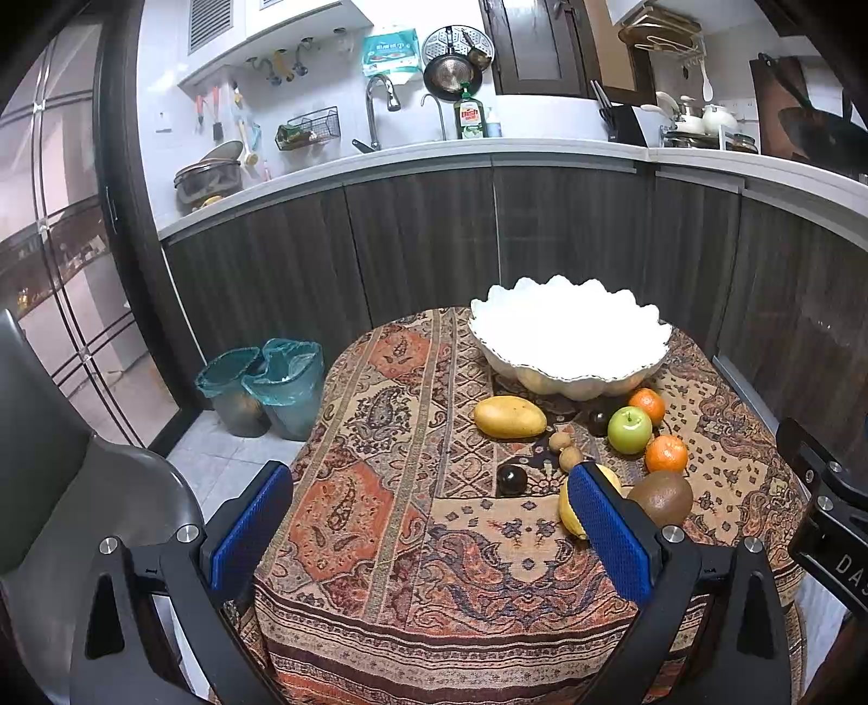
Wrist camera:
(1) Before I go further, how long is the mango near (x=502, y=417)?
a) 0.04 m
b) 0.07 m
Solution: b
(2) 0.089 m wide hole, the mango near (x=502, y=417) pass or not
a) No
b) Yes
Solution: b
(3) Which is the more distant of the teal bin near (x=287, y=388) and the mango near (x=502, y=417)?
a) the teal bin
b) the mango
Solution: a
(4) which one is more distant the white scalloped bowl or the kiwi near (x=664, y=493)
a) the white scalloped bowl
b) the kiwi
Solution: a
